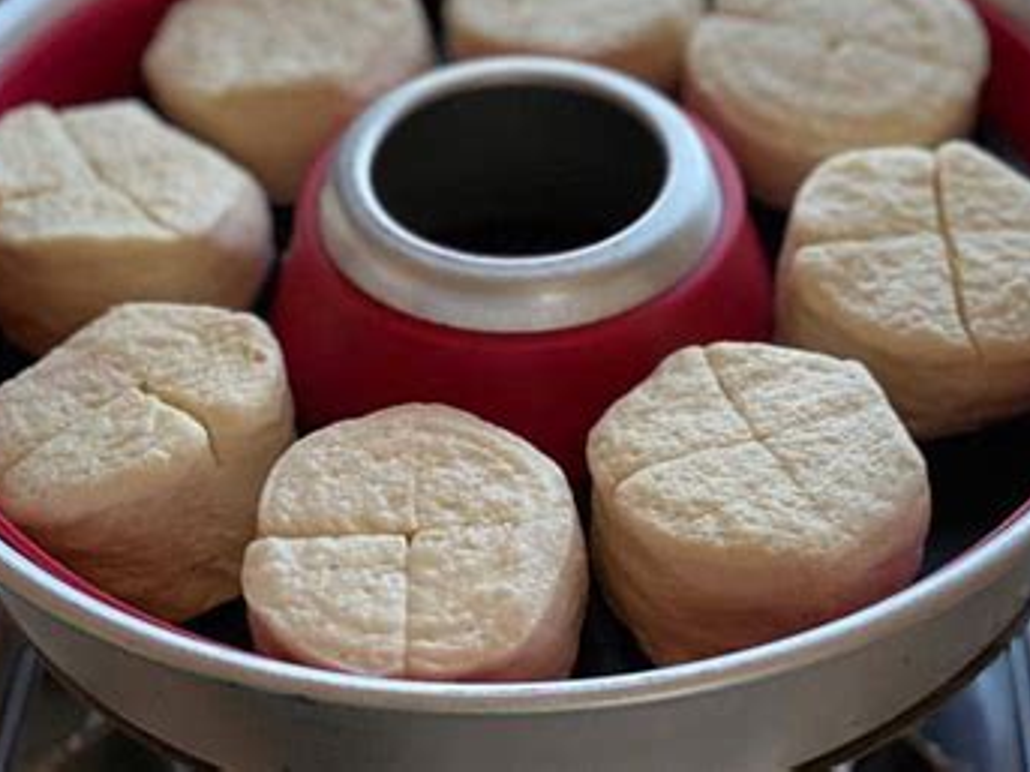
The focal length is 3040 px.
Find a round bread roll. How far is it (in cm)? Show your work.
Pixel: (418, 551)
Endpoints: (259, 536), (584, 569)
Apparent size = √((584 − 259)² + (569 − 536)²) = 327 px
Physical size ≈ 5.6 cm
Depth = focal length × physical size ÷ apparent size = 3040 × 5.6 ÷ 327 = 52.1 cm
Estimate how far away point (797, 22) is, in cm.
61.6
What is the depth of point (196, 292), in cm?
58.3
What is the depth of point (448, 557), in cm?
52.0
